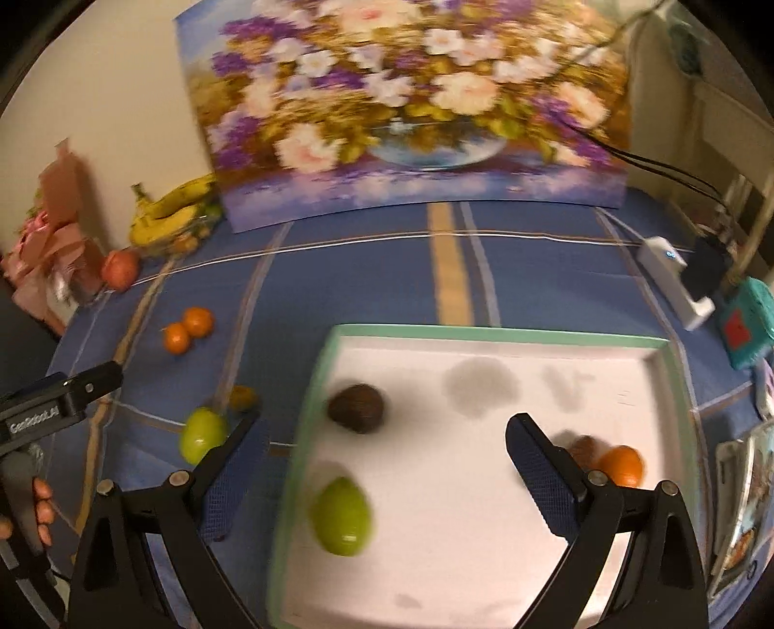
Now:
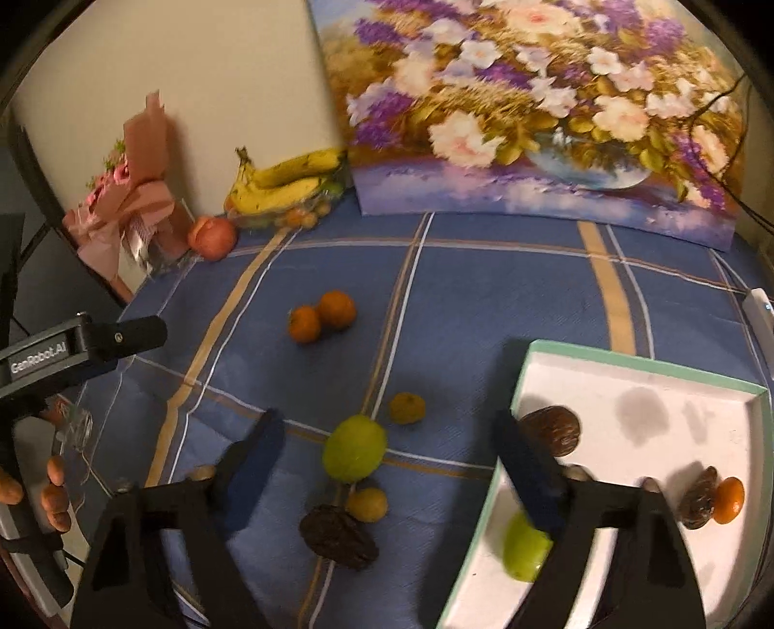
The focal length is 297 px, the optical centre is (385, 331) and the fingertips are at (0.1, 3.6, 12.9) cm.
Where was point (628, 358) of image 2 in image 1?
[457, 330]
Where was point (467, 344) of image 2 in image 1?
[301, 337]
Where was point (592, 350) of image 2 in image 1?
[410, 327]
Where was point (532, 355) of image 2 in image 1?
[335, 340]
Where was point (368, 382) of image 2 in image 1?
[218, 380]
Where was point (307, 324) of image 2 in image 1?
[178, 338]
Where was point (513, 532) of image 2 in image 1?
[320, 507]
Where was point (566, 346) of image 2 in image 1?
[378, 326]
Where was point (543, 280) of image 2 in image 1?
[375, 267]
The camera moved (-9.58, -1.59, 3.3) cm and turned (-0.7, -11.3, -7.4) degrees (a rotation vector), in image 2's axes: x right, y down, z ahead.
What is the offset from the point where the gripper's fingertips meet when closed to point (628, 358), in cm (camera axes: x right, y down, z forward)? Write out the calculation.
Match in image 1: (457, 330)
Lens distortion: too large to triangulate
Estimated depth ≈ 16.6 cm
Right of the camera ≈ 18.0 cm
Down from the camera ≈ 2.0 cm
From the fingertips = (right, down, depth) − fingertips = (18.0, 2.0, 16.6) − (0.1, 3.6, 12.9) = (17.9, -1.6, 3.7) cm
Is that point where the fingertips would close? no
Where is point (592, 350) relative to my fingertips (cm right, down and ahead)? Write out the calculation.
Match in image 1: (410, 327)
Lens distortion: too large to triangulate
Estimated depth ≈ 17.6 cm
Right of the camera ≈ 14.9 cm
Down from the camera ≈ 1.3 cm
From the fingertips = (right, down, depth) − fingertips = (14.9, 1.3, 17.6) − (0.1, 3.6, 12.9) = (14.8, -2.3, 4.7) cm
Is that point where the fingertips would close? no
